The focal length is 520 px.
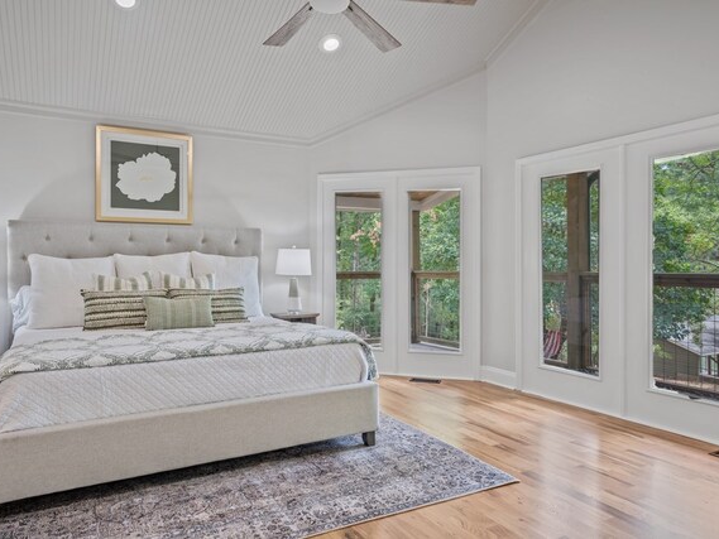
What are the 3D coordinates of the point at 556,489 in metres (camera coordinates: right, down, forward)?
(0.96, 1.07, 2.54)

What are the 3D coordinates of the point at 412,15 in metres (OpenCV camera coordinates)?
(0.40, -1.94, 3.96)

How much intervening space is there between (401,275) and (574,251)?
1652 mm

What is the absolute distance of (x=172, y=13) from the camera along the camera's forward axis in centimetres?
346

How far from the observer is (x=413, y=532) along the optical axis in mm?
2136

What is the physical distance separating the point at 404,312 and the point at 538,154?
6.30 feet

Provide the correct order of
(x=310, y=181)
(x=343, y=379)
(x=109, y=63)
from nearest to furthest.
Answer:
(x=343, y=379) < (x=109, y=63) < (x=310, y=181)

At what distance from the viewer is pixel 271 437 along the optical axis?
111 inches

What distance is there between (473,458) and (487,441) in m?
0.36

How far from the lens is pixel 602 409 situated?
391 centimetres

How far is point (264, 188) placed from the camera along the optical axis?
17.2 ft

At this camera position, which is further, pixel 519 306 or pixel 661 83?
pixel 519 306

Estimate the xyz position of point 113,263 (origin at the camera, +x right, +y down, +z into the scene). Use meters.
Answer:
(-2.00, -0.05, 4.13)

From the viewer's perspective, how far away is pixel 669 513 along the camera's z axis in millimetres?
2306

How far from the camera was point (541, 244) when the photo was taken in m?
4.44

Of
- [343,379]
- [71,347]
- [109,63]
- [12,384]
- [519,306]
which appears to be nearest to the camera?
[12,384]

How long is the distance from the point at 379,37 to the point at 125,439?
8.68 feet

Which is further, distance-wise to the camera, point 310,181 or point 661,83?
point 310,181

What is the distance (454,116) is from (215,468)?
3.81 m

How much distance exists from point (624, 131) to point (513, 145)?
3.37 ft

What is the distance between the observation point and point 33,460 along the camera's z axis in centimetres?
220

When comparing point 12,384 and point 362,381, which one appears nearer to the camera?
point 12,384

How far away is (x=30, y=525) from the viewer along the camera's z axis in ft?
7.02
